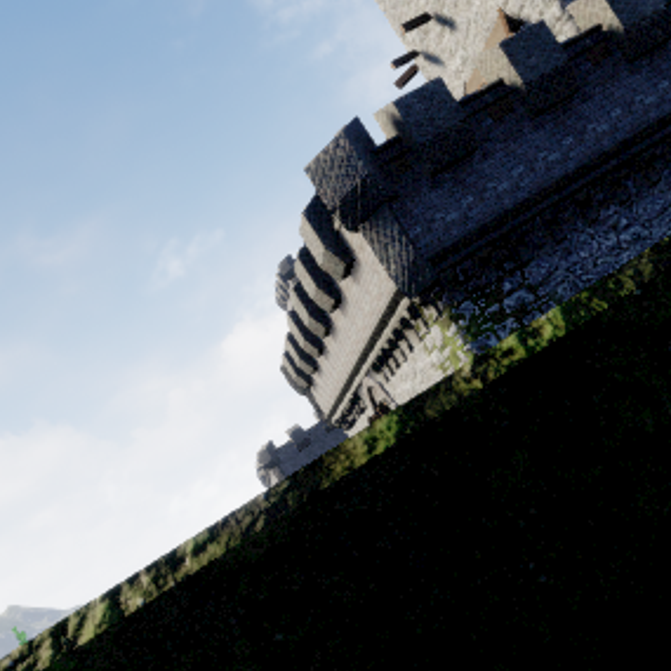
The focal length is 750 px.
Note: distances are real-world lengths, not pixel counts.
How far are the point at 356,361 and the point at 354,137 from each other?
31.1 feet

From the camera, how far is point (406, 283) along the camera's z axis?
18.1m

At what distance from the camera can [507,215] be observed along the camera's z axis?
18.4 meters

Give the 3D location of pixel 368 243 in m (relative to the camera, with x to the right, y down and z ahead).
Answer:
(0.81, -2.00, 18.30)

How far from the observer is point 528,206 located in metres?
18.6

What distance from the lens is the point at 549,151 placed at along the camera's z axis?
1893 centimetres

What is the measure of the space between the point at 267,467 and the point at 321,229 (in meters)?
48.0

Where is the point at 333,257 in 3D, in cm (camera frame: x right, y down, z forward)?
(-1, -191, 2084)

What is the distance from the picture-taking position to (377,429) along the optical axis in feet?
4.11

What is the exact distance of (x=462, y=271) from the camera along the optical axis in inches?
725

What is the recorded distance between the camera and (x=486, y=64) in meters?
19.8

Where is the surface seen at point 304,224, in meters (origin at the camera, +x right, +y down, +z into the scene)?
(-0.77, -2.80, 21.23)

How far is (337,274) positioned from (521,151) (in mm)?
5780

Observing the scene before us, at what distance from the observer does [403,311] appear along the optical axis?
64.1 feet

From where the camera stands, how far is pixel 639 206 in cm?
1937
